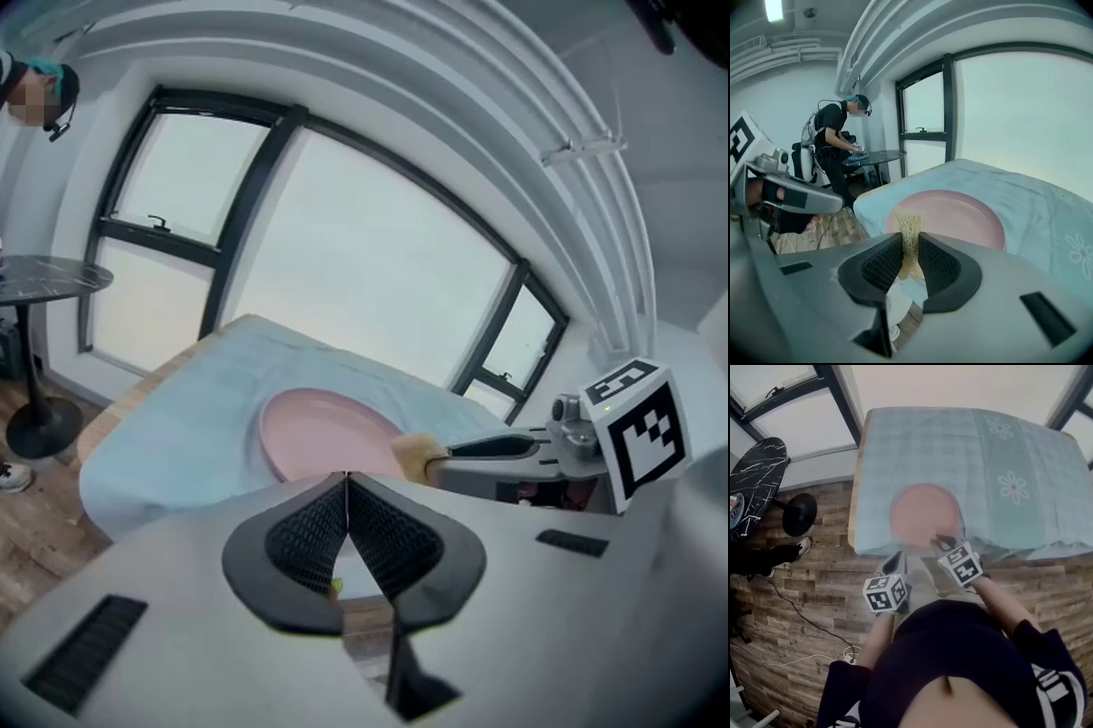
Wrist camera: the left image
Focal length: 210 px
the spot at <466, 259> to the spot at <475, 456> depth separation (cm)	102
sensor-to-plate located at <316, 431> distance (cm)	32
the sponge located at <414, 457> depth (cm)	17
